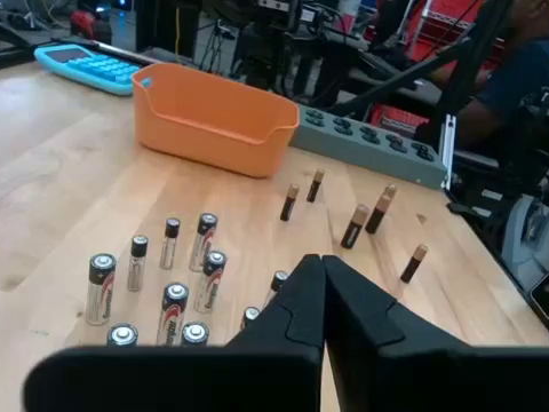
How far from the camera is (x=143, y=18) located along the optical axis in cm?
362.8

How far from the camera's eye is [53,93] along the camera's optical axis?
530 mm

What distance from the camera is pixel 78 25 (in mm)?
3159

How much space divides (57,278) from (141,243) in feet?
0.221

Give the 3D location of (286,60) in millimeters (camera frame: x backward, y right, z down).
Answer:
(-680, 23, -267)

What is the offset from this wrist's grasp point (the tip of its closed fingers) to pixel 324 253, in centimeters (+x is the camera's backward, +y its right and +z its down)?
(-27.2, 3.8, 2.9)

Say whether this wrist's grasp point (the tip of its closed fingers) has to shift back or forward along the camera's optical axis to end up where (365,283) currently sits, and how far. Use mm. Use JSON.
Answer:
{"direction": "back", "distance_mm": 24}

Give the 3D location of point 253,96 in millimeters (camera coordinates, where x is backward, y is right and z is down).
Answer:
(-543, -30, -159)

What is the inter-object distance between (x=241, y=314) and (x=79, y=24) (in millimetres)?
3653

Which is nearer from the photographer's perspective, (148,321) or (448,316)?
(148,321)

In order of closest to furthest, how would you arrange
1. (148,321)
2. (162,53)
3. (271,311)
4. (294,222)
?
(271,311) → (148,321) → (294,222) → (162,53)

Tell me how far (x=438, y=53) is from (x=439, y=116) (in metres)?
0.123

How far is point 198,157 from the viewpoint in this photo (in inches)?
18.19

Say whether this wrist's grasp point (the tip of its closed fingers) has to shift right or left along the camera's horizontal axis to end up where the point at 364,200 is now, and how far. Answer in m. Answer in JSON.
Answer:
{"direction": "right", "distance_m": 0.112}

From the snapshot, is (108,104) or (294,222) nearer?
(294,222)

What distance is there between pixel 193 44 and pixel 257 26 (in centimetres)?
347.9

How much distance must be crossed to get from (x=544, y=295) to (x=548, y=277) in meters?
0.021

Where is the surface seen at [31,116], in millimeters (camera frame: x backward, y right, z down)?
(-457, -294, -109)

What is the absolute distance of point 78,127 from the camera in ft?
1.525

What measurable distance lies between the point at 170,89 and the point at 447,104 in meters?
0.521

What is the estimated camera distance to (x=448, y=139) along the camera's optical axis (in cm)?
69.3

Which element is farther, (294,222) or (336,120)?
(336,120)

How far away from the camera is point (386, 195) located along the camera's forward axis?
0.435m

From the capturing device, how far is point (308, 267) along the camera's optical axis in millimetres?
96

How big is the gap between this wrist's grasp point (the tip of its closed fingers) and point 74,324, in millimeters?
198

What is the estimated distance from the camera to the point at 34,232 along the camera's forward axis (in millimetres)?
295

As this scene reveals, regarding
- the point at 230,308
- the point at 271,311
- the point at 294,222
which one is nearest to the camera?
the point at 271,311
